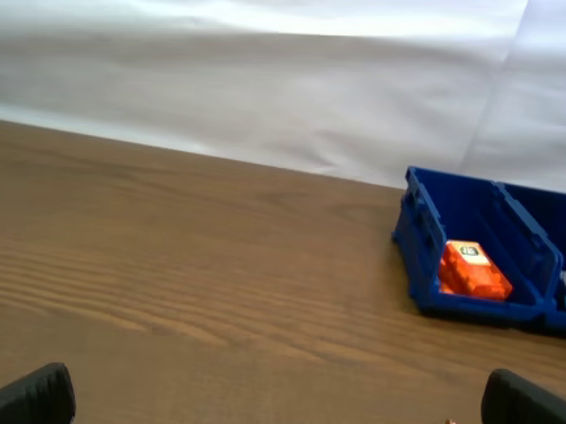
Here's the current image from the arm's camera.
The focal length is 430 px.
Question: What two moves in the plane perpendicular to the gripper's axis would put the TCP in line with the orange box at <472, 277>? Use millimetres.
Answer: Right: 160mm, then down: 122mm.

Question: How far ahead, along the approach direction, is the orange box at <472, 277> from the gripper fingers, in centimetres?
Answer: 25.5cm.

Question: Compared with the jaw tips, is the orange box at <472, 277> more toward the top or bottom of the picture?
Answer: Top.

